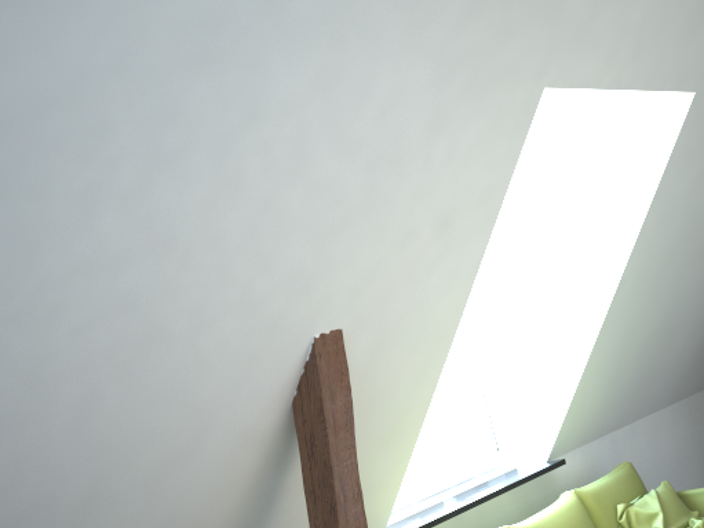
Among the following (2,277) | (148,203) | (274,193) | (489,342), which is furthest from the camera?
(489,342)

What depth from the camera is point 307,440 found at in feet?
14.4

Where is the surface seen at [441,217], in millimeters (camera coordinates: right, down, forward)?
(339, -177, 4601)

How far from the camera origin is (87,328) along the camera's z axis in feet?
11.4

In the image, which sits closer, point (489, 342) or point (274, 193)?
point (274, 193)

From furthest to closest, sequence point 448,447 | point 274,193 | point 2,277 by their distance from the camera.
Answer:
1. point 448,447
2. point 274,193
3. point 2,277

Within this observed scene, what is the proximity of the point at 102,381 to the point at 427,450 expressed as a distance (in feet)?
79.2

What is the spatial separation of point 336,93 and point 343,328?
101 cm

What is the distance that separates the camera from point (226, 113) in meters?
3.49

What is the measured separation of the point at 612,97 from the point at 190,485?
253cm

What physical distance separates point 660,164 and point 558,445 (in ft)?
5.48

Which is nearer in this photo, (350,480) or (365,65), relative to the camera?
(365,65)

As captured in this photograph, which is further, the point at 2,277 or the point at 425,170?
the point at 425,170

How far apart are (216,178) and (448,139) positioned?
3.64ft

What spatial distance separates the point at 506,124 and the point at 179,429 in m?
1.68

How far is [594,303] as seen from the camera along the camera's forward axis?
6.29 metres

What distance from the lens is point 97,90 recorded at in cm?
311

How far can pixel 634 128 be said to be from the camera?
604 centimetres

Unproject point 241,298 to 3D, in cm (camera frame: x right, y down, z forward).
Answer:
(-35, 11, 393)

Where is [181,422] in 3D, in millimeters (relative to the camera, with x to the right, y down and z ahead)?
(-543, 508, 4001)

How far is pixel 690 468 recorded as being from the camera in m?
7.78

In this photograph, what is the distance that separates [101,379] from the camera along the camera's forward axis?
3625 mm

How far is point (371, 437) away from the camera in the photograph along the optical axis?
4.99 meters
